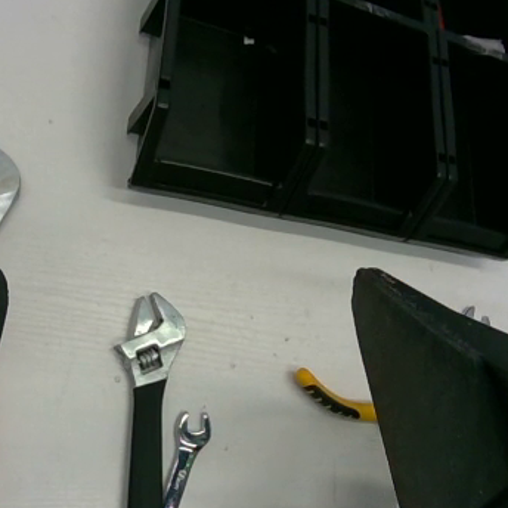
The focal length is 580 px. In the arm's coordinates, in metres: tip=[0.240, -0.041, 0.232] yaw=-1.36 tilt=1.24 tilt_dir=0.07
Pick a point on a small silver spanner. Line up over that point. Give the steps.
Small silver spanner: at (183, 460)
Going straight down, the gripper lands at: (47, 357)
Gap right in the picture ≈ 0.094 m
Gap up in the picture ≈ -0.064 m
Picture right, in the arm's axes = (cos(yaw), sin(yaw)) = (cos(-1.36), sin(-1.36)) = (0.209, -0.978)
Picture up, in the arm's axes = (-sin(yaw), cos(yaw)) = (0.978, 0.209)
Move = gap right × picture right + gap up × picture up = 0.094 × (0.209, -0.978) + (-0.064) × (0.978, 0.209) = (-0.043, -0.105) m
Target = tip + move = (0.240, -0.041) + (-0.043, -0.105) = (0.197, -0.146) m
Distance to move = √((-0.043)² + (-0.105)²) = 0.113 m
Already lined up (within 0.02 m)? 0.113 ≥ 0.02, so no
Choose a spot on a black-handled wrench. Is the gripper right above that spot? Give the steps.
Black-handled wrench: at (145, 415)
Going straight down, the gripper lands at: (47, 357)
Gap right in the picture ≈ 0.065 m
Gap up in the picture ≈ -0.035 m
Picture right, in the arm's axes = (cos(yaw), sin(yaw)) = (cos(-1.36), sin(-1.36)) = (0.209, -0.978)
Picture up, in the arm's axes = (-sin(yaw), cos(yaw)) = (0.978, 0.209)
Move = gap right × picture right + gap up × picture up = 0.065 × (0.209, -0.978) + (-0.035) × (0.978, 0.209) = (-0.021, -0.071) m
Target = tip + move = (0.240, -0.041) + (-0.021, -0.071) = (0.219, -0.112) m
Distance to move = √((-0.021)² + (-0.071)²) = 0.074 m
Lined up (within 0.02 m)? 0.074 ≥ 0.02, so no
